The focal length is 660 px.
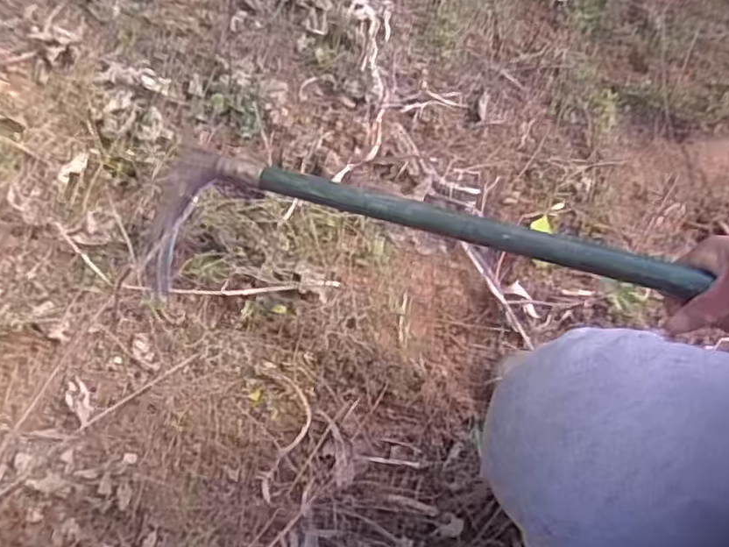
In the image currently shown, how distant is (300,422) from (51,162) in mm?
439

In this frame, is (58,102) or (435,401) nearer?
(435,401)

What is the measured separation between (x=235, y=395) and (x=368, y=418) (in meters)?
0.15

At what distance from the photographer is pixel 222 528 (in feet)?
2.38

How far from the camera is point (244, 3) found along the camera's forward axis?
872mm

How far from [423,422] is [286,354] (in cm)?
17.7

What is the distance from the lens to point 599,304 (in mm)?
767

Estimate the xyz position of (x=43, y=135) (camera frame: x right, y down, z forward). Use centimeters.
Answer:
(-39.5, -17.0, 84.0)

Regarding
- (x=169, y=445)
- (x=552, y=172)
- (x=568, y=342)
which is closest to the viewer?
(x=568, y=342)

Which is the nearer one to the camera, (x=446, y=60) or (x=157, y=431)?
(x=157, y=431)

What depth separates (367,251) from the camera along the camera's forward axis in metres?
0.80

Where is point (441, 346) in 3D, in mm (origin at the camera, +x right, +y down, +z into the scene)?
(93, 89, 799)

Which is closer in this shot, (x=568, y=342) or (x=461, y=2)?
(x=568, y=342)

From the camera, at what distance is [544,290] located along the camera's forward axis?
0.77 meters

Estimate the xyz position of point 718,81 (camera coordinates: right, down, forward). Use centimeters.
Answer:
(46.7, -25.3, 85.1)

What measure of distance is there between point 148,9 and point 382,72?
1.057 ft

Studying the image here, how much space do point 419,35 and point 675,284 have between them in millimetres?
519

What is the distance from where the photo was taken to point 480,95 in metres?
0.85

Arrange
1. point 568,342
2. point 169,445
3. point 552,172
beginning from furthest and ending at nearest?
point 552,172 > point 169,445 > point 568,342

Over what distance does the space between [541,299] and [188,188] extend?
412 mm

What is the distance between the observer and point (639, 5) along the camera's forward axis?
88.0 centimetres

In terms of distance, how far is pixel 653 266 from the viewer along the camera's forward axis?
0.51m

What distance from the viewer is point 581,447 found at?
34.4 centimetres
